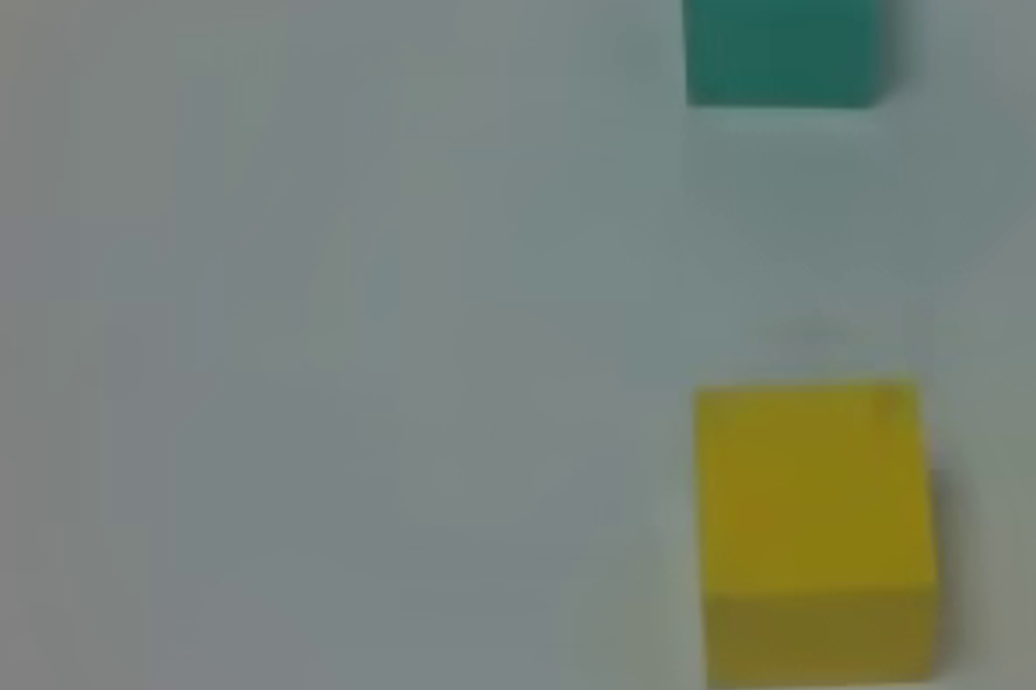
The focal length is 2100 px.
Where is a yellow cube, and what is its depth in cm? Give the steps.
Pixel: (817, 527)
Opposite edges: (811, 387), (825, 684)
Size in the image = √((825 − 811)² + (684 − 387)²) = 297 px
Physical size ≈ 5.2 cm
Distance = focal length × physical size ÷ size in the image = 2100 × 5.2 ÷ 297 = 36.8 cm
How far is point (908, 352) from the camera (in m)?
0.42
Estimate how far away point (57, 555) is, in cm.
39.7
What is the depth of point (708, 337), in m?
0.42
